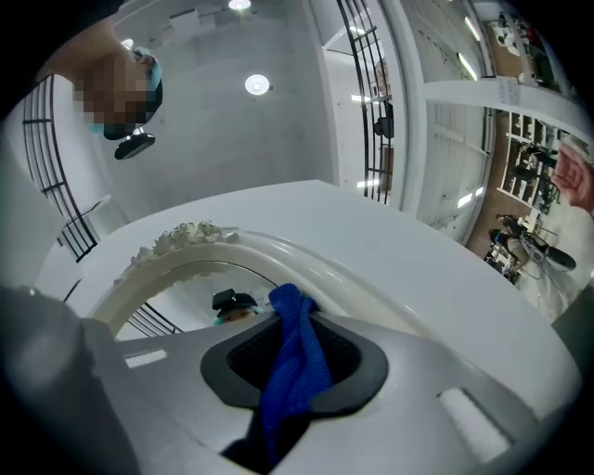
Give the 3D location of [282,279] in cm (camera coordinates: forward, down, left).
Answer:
(14.0, 3.9, 1.4)

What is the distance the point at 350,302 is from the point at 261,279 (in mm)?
117

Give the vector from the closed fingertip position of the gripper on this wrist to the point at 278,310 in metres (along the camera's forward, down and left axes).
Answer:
(-0.006, 0.000, 0.006)

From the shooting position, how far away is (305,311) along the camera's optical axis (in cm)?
10.0

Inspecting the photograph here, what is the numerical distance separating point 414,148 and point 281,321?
2.440 m

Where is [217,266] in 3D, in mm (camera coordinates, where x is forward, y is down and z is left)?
(225, 44, 137)

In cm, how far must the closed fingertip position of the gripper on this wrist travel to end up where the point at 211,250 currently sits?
17.3

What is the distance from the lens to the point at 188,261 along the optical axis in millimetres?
226

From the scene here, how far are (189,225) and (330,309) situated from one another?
0.286 meters

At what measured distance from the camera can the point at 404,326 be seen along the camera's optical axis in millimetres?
70

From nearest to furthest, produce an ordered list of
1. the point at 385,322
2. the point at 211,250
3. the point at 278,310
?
1. the point at 385,322
2. the point at 278,310
3. the point at 211,250

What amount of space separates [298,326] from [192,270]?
248mm

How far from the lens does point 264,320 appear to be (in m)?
0.087

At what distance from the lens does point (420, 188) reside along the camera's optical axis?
5.067 ft

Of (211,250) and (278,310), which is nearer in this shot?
(278,310)

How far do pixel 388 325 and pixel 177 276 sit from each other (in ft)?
1.115

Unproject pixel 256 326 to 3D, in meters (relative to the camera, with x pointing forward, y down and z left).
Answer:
(0.079, 0.053, 0.025)

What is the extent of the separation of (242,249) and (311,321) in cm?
12.7

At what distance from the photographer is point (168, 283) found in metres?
0.224

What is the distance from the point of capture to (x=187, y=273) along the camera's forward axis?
0.772ft

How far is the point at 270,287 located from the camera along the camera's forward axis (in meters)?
0.165

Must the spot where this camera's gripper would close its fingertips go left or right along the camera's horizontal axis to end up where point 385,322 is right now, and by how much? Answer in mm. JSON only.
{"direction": "right", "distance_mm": 66}

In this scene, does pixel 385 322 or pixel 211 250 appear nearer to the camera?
pixel 385 322

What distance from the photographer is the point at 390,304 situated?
0.084 m

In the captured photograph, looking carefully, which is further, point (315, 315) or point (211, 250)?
point (211, 250)

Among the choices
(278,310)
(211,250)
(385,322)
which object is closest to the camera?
(385,322)
